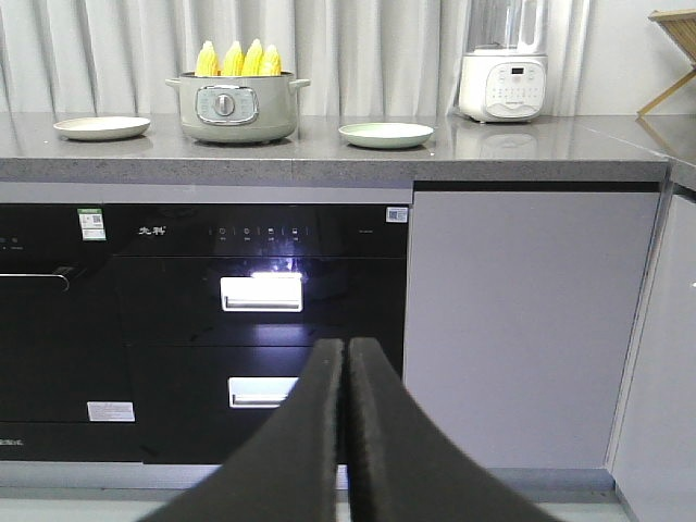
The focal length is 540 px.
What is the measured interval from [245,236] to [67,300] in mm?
393

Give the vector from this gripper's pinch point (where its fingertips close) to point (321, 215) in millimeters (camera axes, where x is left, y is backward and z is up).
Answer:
(49, -925, 87)

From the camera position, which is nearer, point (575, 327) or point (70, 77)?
point (575, 327)

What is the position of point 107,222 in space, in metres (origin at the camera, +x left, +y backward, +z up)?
(0.463, -1.056, 0.044)

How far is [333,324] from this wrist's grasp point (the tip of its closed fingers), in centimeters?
102.0

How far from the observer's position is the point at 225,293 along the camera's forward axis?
1108 mm

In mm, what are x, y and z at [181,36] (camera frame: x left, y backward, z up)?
(467, -1540, 591)

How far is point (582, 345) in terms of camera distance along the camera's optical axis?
112.9cm

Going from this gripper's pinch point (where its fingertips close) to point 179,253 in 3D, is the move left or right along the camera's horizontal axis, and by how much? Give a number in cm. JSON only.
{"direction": "left", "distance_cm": 33.1}

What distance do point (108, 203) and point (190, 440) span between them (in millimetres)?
576

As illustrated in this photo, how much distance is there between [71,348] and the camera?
115.5 cm

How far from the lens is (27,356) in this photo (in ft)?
3.807

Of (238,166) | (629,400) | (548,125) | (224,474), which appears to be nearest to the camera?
(224,474)

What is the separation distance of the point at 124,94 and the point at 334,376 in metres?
1.693

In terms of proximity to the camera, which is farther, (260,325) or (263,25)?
(263,25)

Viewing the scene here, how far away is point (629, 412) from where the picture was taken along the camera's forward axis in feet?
3.764

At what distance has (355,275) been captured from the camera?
3.573 ft

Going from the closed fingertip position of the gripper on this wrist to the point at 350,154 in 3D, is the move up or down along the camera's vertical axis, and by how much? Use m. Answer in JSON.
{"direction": "up", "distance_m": 0.202}

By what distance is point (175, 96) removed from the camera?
5.195 feet

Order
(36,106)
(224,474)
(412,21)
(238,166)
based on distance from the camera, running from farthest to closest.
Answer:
1. (36,106)
2. (412,21)
3. (238,166)
4. (224,474)

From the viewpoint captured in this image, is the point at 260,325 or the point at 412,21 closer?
the point at 260,325

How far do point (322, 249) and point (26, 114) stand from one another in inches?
41.44

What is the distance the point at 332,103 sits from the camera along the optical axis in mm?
1575

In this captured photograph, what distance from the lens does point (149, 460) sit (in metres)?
1.273

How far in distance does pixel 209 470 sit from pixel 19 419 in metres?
0.437

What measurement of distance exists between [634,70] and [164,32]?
4.330 feet

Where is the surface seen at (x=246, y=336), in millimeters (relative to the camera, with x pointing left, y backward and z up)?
(211, -1145, -193)
